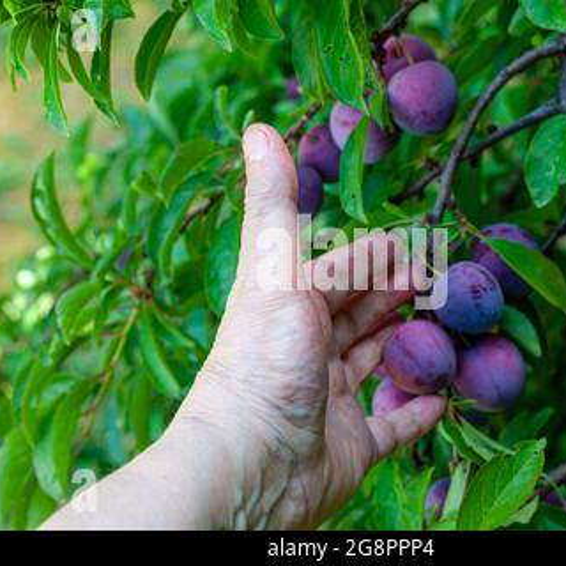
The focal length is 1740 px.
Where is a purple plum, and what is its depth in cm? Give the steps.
Location: (497, 262)
Edge pixels: (499, 223), (512, 298)
Apparent size = √((512 - 499)² + (298 - 223)²) = 76 px
Real size ≈ 3.2 cm
Depth = focal length × real size / apparent size = 1740 × 3.2 / 76 = 73.3 cm
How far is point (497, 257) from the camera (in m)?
0.735
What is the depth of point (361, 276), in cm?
72.7
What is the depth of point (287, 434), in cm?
67.2
